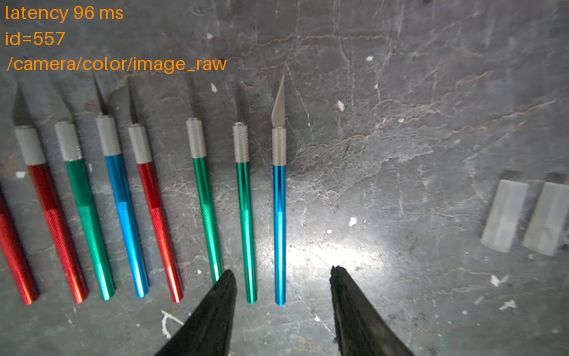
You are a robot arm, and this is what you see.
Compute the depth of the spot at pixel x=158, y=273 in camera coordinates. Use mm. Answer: Around 143 mm.
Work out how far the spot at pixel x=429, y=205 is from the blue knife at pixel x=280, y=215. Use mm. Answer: Around 95 mm.
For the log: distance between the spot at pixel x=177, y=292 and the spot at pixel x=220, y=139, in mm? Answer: Around 106 mm.
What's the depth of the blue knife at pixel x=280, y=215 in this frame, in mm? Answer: Around 124 mm.
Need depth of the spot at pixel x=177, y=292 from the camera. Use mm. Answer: Around 139 mm.
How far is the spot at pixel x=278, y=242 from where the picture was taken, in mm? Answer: Around 129 mm.
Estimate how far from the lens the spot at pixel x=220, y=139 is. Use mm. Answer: Around 119 mm.
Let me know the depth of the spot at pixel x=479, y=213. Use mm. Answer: Around 127 mm.
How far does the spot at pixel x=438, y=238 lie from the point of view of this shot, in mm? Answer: Around 132 mm.
